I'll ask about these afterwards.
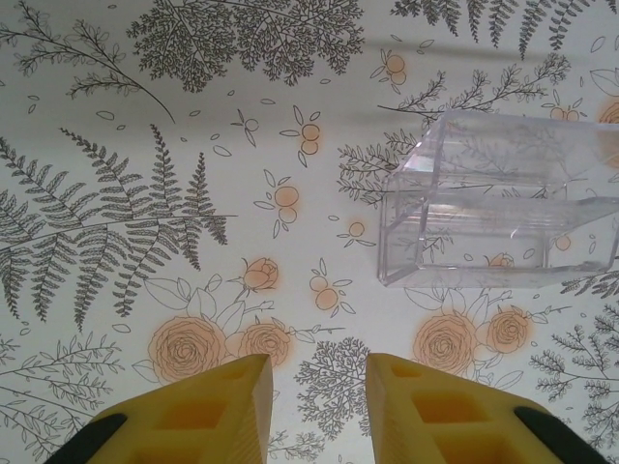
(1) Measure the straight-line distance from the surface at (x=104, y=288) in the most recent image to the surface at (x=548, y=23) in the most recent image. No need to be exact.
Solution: around 11 in
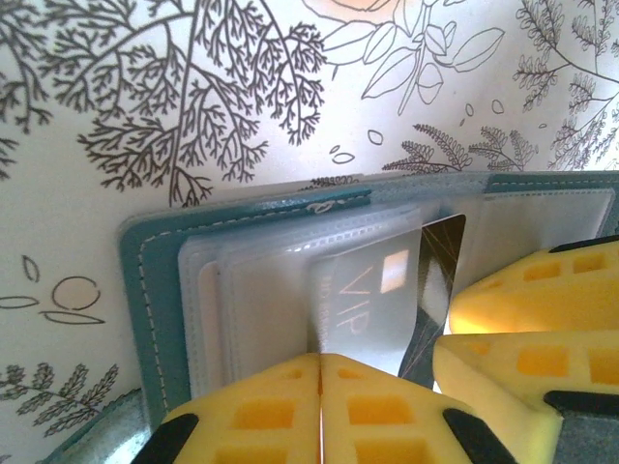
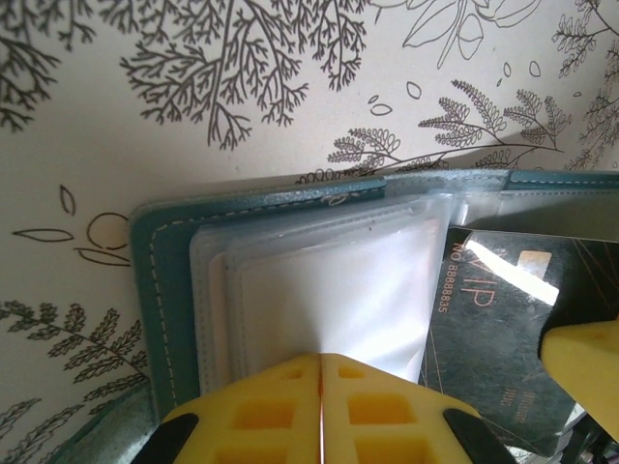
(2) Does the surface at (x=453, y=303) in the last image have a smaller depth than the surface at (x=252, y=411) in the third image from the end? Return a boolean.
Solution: false
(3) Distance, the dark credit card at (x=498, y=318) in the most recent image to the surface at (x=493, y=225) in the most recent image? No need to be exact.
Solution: around 1 in
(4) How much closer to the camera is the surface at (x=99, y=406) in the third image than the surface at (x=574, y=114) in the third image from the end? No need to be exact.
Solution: 6 in
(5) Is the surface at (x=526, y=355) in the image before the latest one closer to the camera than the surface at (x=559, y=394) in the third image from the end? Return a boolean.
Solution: true
